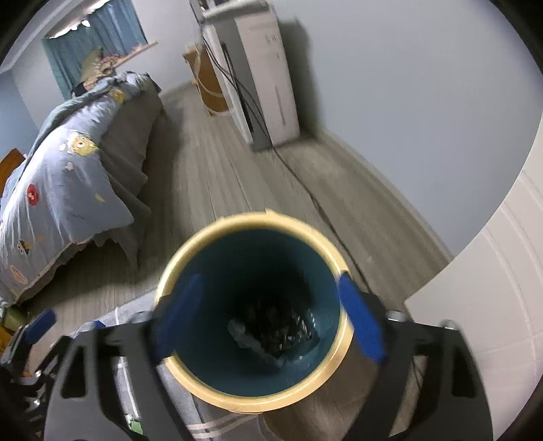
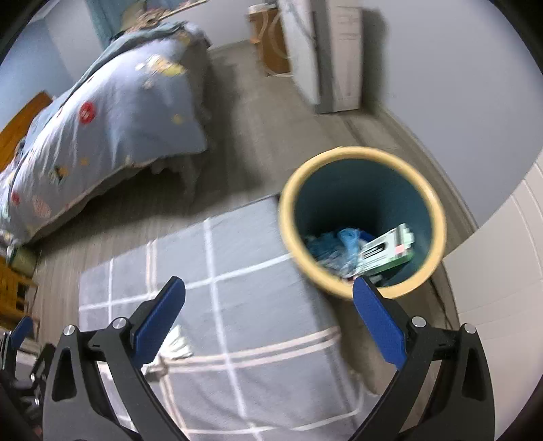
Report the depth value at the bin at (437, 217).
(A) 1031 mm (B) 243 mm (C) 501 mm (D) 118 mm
B
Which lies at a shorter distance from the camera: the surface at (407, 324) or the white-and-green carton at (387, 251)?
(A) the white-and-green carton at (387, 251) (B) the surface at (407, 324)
B
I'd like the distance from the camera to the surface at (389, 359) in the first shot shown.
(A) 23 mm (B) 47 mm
B
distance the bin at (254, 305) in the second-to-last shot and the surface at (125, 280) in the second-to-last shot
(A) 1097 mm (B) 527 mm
B
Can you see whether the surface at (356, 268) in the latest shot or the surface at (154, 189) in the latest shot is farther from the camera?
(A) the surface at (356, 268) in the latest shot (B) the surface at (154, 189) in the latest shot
B
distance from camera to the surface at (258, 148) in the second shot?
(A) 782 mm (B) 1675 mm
A
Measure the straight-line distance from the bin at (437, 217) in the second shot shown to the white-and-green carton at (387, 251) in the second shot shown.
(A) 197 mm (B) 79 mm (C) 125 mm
C
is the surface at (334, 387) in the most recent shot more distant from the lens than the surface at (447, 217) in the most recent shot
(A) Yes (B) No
B
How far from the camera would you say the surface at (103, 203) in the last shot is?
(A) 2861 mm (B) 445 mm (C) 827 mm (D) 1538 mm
C
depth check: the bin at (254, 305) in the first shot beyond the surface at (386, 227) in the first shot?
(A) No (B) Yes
A
